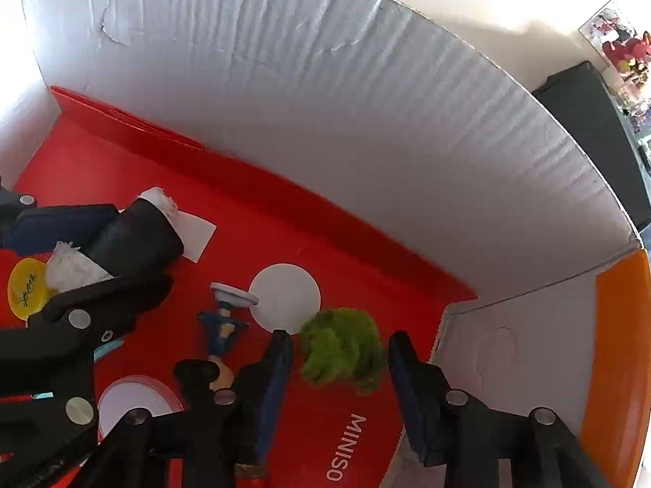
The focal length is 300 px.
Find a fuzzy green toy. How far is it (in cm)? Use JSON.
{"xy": [341, 342], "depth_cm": 10.5}
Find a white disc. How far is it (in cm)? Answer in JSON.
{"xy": [286, 291], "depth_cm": 13.1}
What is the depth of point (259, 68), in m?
0.073
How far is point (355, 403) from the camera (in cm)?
12.6
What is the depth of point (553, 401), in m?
0.072
